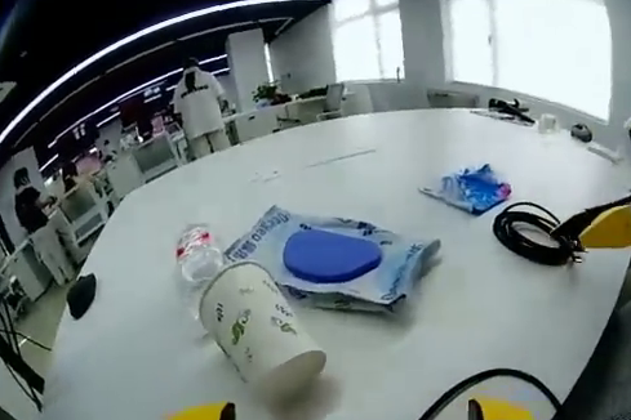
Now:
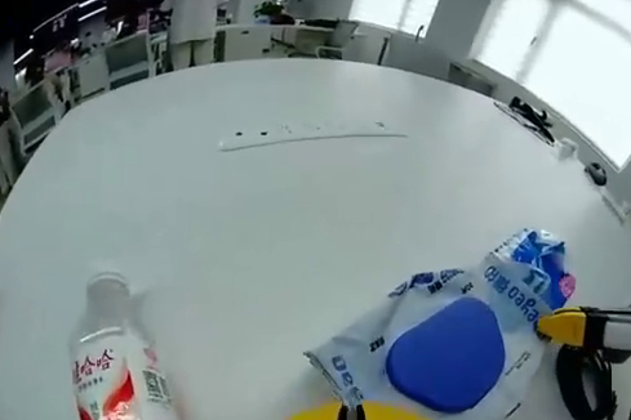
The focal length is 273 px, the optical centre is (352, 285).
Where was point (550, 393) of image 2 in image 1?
[487, 244]
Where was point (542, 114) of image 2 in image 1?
[515, 102]
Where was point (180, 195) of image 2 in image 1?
[231, 207]
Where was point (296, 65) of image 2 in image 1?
[295, 132]
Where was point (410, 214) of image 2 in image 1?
[366, 184]
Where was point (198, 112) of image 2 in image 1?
[232, 173]
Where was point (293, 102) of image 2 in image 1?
[294, 154]
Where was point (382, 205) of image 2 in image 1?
[347, 184]
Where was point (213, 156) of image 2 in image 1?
[248, 189]
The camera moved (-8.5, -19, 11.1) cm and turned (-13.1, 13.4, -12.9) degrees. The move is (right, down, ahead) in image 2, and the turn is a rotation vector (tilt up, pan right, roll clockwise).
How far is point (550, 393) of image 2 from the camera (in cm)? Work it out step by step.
Same point in image 1: (487, 244)
Lens distortion: too large to triangulate
Depth ≈ 19.3 cm
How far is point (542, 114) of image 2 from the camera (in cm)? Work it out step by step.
Same point in image 1: (515, 102)
Lens distortion: too large to triangulate
Depth ≈ 101.2 cm
